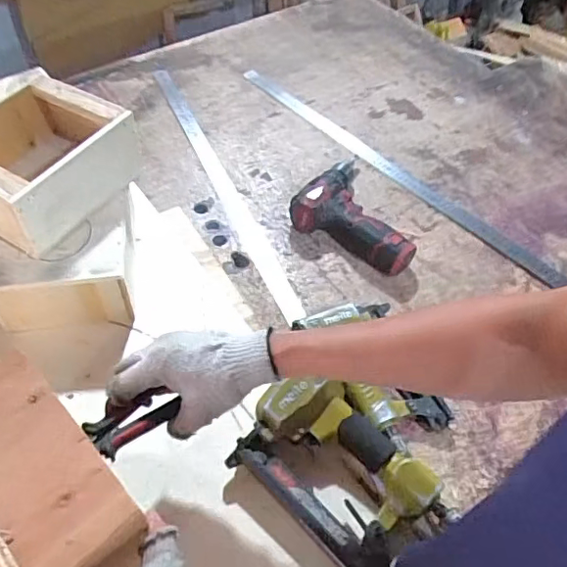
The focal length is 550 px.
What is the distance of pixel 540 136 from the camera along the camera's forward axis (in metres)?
0.97

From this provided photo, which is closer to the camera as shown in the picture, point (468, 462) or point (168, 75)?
point (468, 462)

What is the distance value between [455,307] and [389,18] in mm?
876

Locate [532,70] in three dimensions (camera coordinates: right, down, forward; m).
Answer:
(0.475, -0.408, 1.075)

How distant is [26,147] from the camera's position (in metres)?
0.73

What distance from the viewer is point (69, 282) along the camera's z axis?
63.0cm

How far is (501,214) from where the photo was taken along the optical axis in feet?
2.80

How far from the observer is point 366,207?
865 mm

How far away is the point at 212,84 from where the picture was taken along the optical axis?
3.444ft

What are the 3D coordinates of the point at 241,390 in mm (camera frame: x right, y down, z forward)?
(-38, 96, 497)

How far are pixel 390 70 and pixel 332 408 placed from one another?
72.1 cm

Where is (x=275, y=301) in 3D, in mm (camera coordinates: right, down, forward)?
(-12, 24, 771)

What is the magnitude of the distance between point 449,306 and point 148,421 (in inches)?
11.15

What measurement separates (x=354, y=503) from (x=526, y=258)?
440 millimetres

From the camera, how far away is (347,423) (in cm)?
60.3

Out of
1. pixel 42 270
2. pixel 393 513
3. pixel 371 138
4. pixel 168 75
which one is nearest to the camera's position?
pixel 393 513

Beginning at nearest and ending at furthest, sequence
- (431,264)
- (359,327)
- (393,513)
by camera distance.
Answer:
(359,327), (393,513), (431,264)

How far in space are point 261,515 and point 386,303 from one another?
32.0cm

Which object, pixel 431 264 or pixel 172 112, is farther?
pixel 172 112

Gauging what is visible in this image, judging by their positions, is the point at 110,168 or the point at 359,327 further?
the point at 110,168

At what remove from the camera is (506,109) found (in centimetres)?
99.5

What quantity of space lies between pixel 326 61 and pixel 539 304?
2.638 feet

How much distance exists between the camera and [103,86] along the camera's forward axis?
41.22 inches
